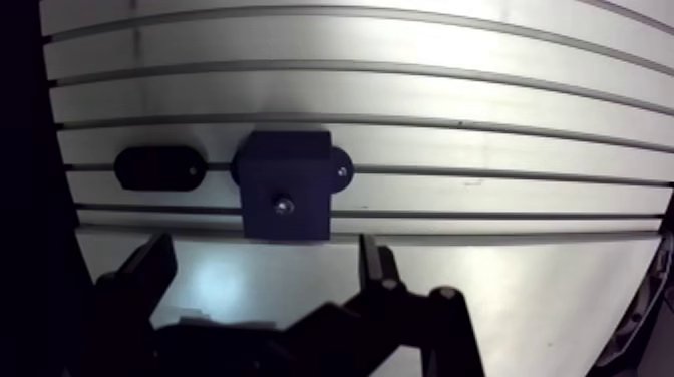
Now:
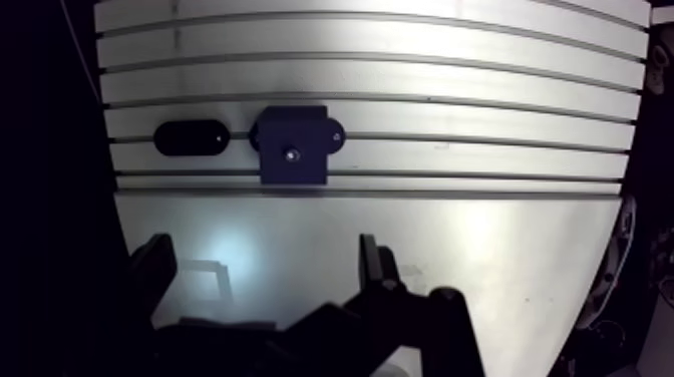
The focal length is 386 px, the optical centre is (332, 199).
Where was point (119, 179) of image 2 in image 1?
[81, 213]
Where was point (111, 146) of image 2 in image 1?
[68, 175]
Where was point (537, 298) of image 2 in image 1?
[560, 341]
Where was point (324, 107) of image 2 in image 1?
[327, 134]
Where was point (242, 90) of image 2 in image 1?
[220, 110]
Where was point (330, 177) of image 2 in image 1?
[333, 220]
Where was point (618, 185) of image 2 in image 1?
[658, 221]
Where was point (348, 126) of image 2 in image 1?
[357, 158]
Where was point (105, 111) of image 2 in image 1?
[59, 133]
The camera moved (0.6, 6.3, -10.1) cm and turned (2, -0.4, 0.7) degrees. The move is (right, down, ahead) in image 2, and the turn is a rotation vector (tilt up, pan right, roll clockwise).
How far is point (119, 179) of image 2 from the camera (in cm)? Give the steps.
In image 1: (81, 213)
Lens distortion: too large to triangulate
Depth ≈ 50.0 cm
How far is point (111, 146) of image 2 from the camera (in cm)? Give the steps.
In image 1: (68, 175)
Lens distortion: too large to triangulate
Depth ≈ 47.7 cm
